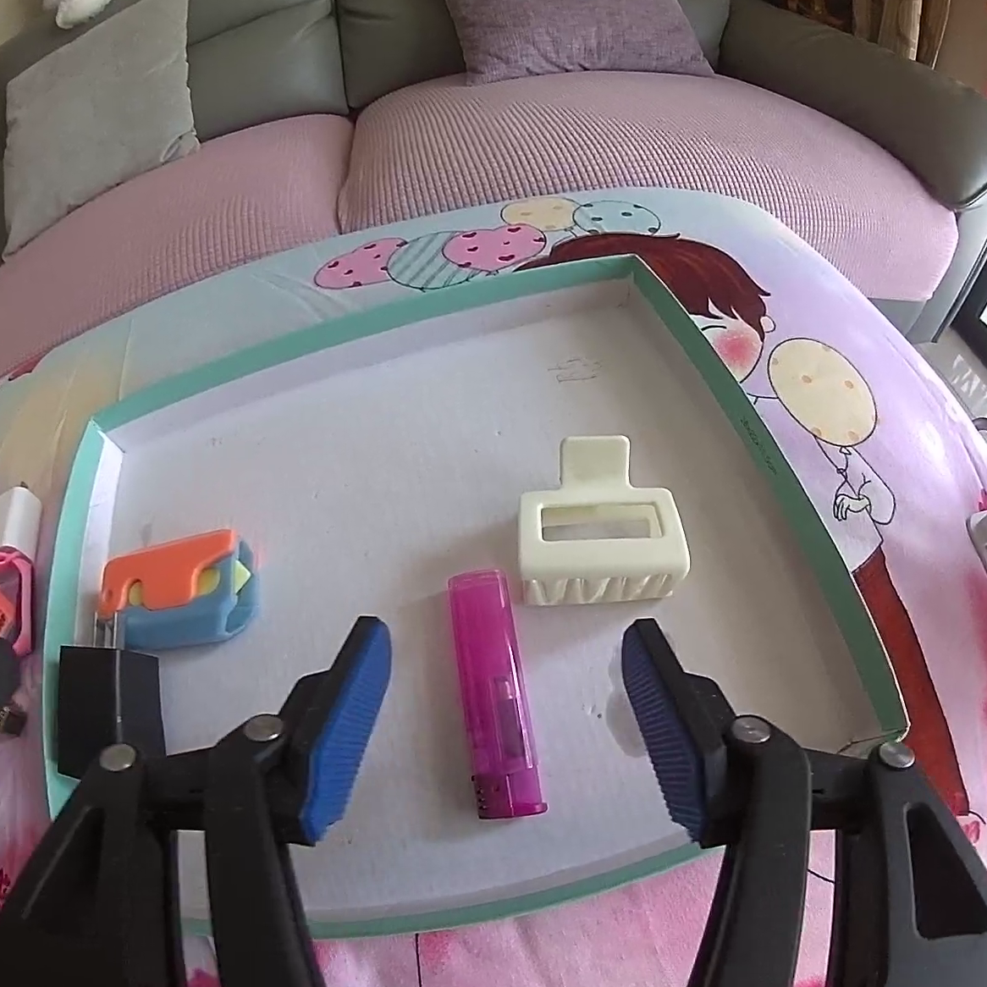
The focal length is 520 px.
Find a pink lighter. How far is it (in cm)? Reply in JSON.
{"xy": [484, 631], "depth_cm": 16.1}
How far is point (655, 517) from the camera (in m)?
0.164
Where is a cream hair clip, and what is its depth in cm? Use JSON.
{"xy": [603, 547], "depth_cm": 15.1}
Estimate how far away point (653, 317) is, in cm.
22.8
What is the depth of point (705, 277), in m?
0.260
